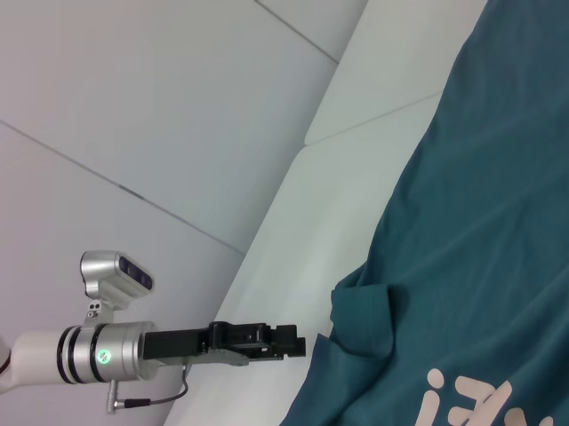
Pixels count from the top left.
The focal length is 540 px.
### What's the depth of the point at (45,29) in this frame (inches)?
34.0 inches, roughly.

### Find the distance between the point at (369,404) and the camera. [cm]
It's roughly 42.2 centimetres from the lens.

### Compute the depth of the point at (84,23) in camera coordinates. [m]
Maybe 0.886 metres.

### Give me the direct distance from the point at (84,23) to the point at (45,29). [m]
About 0.060 metres, straight-line.

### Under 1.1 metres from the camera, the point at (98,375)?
Yes.

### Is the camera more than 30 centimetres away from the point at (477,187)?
Yes.

